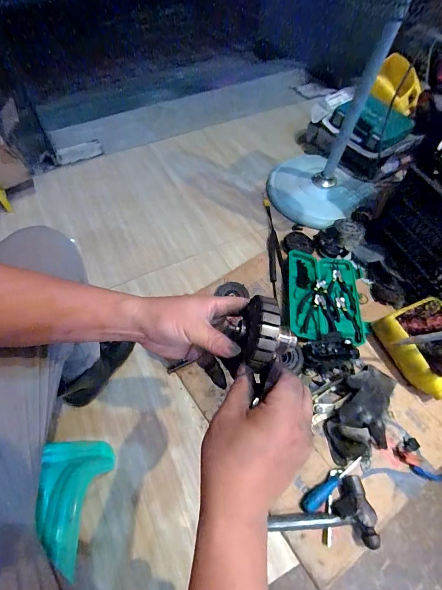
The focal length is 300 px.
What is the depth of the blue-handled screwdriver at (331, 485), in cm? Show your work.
Edge pixels: (304, 513), (360, 456)
True size across the view ≈ 16.9 cm
Size in pixels = √((360 - 304)² + (513 - 456)²) = 80 px
Depth = focal length × true size / size in pixels = 300 × 16.9 / 80 = 63.4 cm
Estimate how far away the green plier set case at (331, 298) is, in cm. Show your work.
Edge pixels: (308, 254), (308, 341)
True size across the view ≈ 25.7 cm
Size in pixels = 341 - 254 = 87 px
Depth = focal length × true size / size in pixels = 300 × 25.7 / 87 = 88.6 cm
